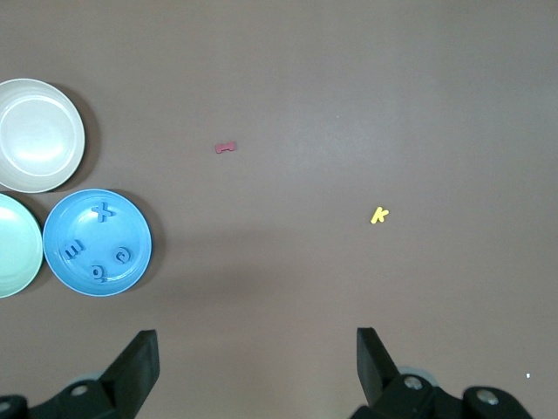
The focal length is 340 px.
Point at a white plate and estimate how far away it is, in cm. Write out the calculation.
Location: (41, 127)
Opposite edges: (42, 82), (42, 191)
Size in the image = 191 - 82 = 109 px
Real size ≈ 19.2 cm
Distance from the camera = focal length × real size / size in the image = 340 × 19.2 / 109 = 59.9 cm
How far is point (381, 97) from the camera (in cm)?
60.2
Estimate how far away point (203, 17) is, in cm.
59.0
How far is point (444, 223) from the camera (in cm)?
62.3
